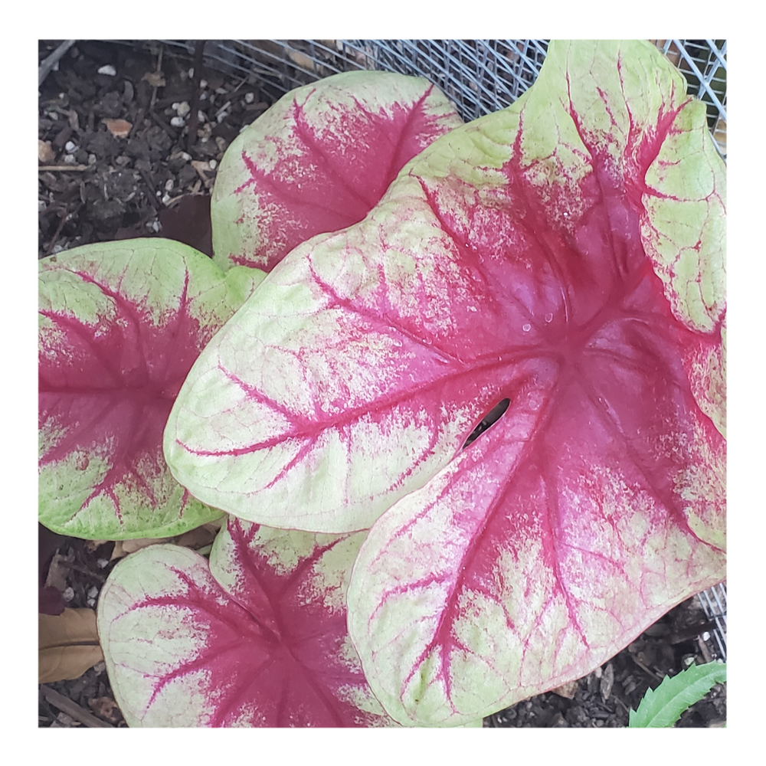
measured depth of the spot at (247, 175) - 56.6 centimeters.
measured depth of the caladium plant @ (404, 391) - 45.7 centimeters.
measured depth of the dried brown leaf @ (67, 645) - 55.2 centimeters.
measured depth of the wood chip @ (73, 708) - 54.8 centimeters.
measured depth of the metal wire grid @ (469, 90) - 57.1 centimeters.
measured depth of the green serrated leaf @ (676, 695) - 52.3 centimeters.
